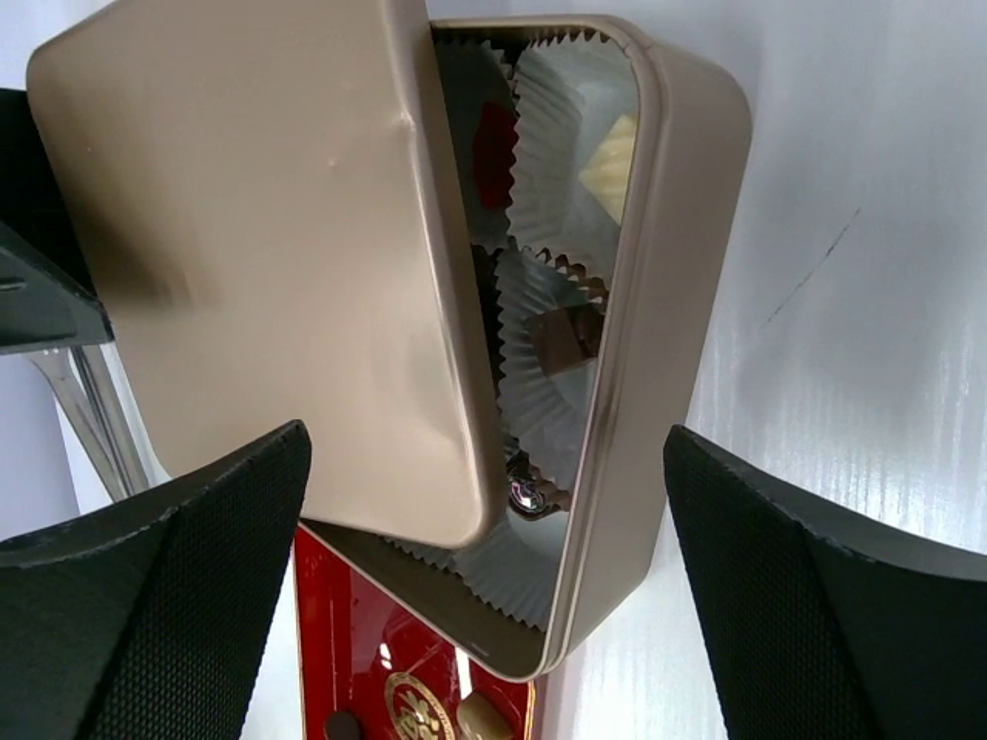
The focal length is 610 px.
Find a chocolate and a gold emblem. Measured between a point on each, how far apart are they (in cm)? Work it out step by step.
Chocolate: pixel (563, 335), depth ≈ 19.3 cm
Gold emblem: pixel (420, 717), depth ≈ 32.3 cm
Offset in the image plane ≈ 20.8 cm
Depth offset = 32.3 - 19.3 = 13.0 cm
Straight-line distance = sqrt(offset in the image plane^2 + depth offset^2) = sqrt(20.8^2 + 13.0^2) = 24.5 cm
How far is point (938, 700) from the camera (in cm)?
6.3
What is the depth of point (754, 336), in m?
0.172
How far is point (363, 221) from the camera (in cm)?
16.4
